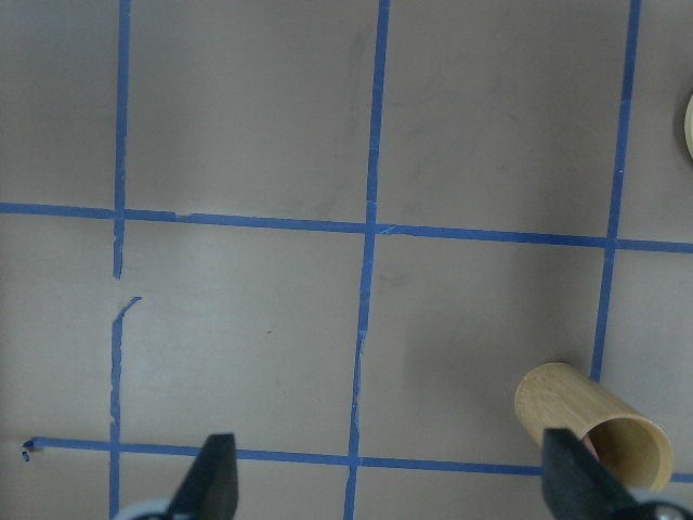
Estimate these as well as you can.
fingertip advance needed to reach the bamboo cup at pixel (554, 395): 277 millimetres
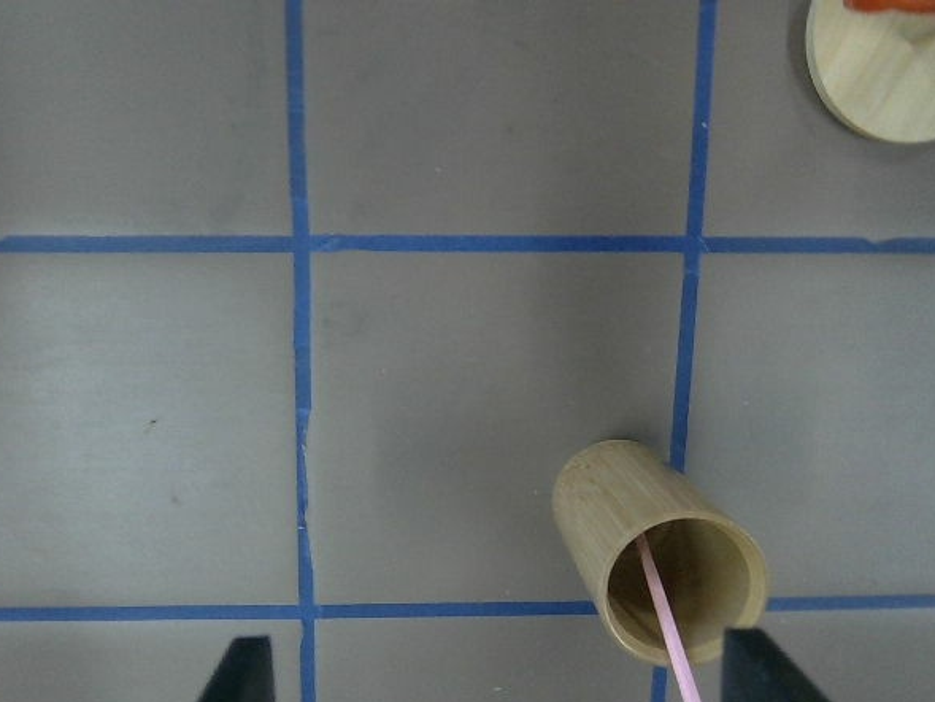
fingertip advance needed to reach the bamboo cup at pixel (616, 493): 227 millimetres
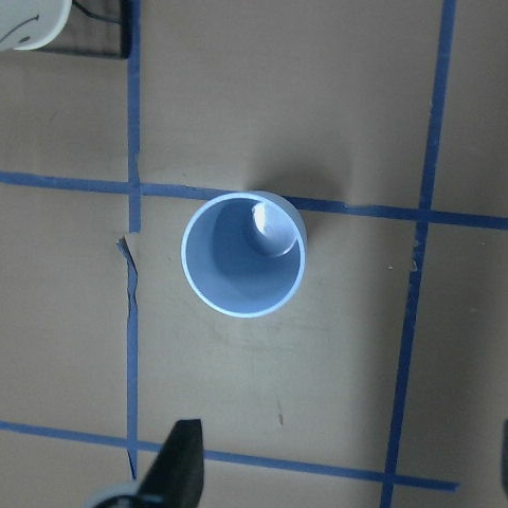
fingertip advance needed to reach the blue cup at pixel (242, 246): 251 millimetres
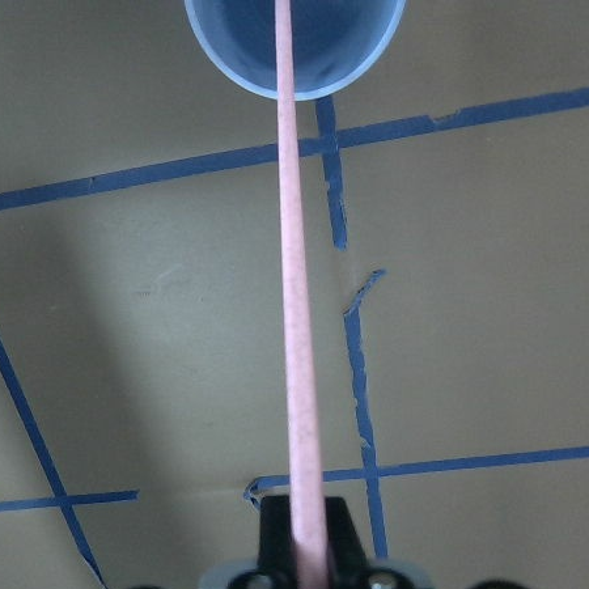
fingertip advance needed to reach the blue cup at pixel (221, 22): 114 millimetres
